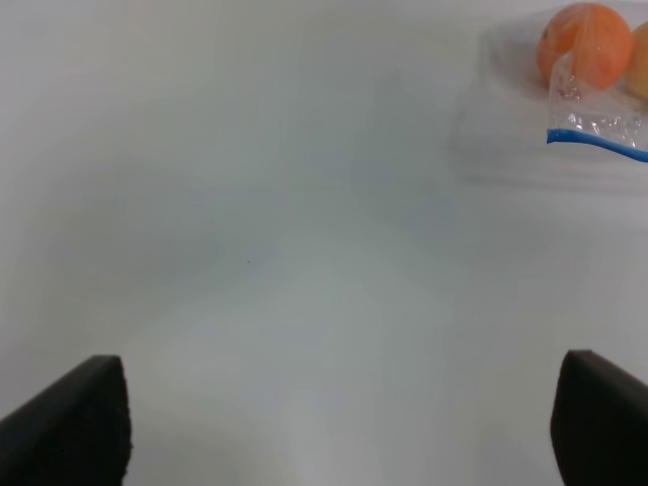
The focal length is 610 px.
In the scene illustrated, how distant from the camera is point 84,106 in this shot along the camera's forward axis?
1.483ft

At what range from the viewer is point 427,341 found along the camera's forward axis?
0.398m

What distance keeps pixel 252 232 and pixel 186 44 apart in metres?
0.168

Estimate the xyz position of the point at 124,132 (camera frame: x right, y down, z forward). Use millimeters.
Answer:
(-143, -77, 445)

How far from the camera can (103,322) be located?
393 mm

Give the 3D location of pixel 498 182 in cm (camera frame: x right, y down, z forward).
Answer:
(12.6, -4.1, 44.5)

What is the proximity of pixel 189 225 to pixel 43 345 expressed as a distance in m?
0.117

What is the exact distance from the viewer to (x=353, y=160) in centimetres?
44.5

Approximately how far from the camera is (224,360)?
0.387 metres

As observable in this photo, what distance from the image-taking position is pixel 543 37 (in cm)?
45.2

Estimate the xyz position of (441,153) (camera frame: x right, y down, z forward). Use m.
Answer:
(0.087, -0.063, 0.451)

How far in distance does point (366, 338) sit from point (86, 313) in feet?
0.587

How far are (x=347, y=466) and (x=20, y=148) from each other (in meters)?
0.309

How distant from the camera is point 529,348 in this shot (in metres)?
0.401

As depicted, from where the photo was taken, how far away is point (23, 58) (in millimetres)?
467

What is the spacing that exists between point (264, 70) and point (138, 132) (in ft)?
0.348

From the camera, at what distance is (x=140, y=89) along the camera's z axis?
46.0 centimetres

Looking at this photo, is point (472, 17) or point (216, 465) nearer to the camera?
point (216, 465)

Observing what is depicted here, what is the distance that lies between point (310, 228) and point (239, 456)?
0.153m
